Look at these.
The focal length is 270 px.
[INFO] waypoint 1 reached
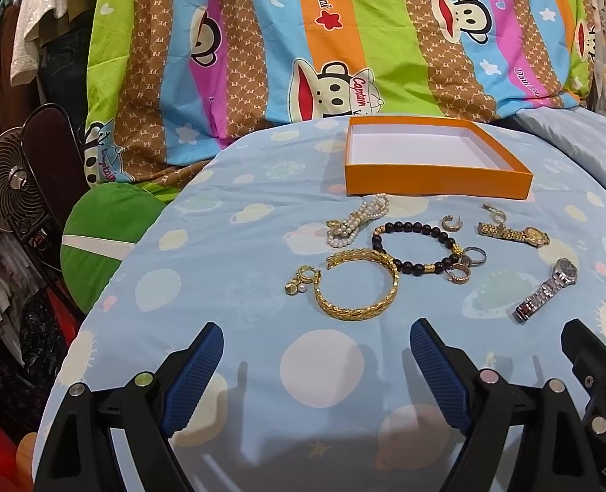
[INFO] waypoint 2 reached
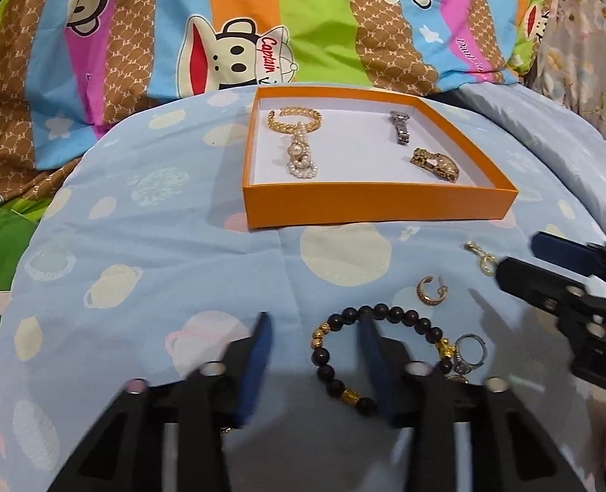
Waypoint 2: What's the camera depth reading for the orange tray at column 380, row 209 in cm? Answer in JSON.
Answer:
{"result_cm": 16.3}
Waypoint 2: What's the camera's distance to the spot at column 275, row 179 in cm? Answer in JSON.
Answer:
{"result_cm": 19.7}
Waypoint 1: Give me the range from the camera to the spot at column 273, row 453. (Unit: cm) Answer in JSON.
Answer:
{"result_cm": 10.3}
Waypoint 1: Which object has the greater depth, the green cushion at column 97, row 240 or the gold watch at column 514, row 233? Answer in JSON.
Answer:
{"result": "green cushion"}
